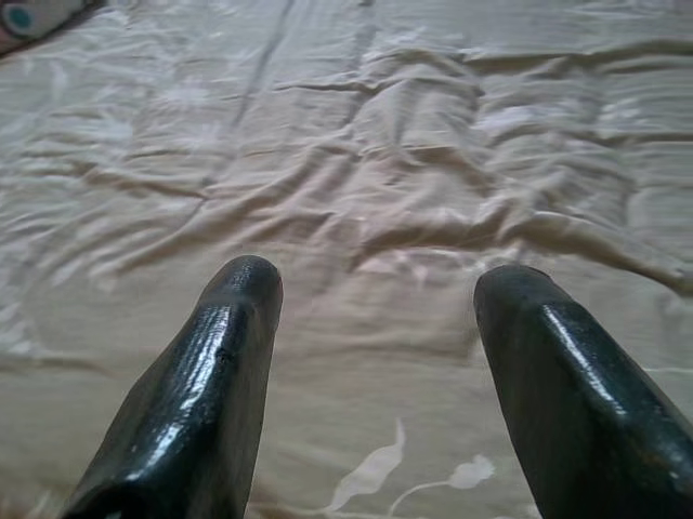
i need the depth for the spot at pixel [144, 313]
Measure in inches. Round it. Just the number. 15
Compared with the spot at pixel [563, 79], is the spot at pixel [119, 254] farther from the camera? no
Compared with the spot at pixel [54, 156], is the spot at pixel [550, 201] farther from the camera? no
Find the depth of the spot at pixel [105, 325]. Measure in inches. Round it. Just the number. 15
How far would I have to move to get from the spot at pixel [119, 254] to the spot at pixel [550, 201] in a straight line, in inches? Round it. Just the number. 17
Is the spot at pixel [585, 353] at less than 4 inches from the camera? yes
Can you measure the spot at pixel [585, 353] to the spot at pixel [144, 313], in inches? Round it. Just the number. 15
